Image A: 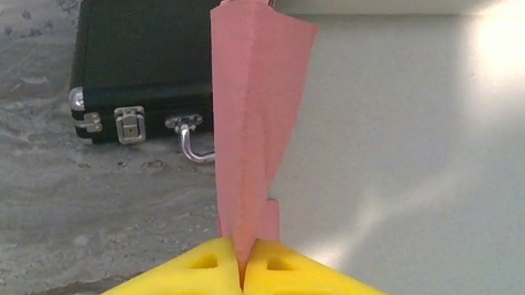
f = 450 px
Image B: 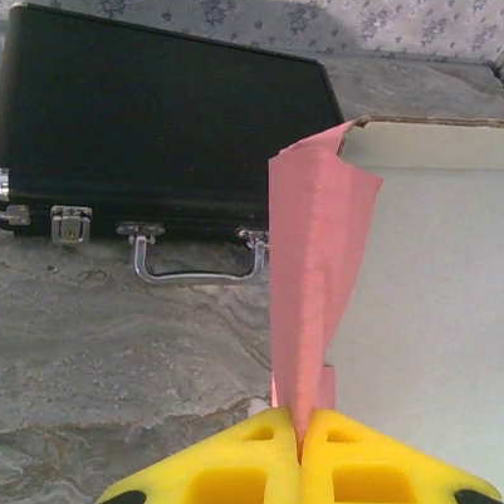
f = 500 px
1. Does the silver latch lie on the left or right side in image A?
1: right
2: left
2: left
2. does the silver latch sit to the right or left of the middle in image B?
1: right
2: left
2: left
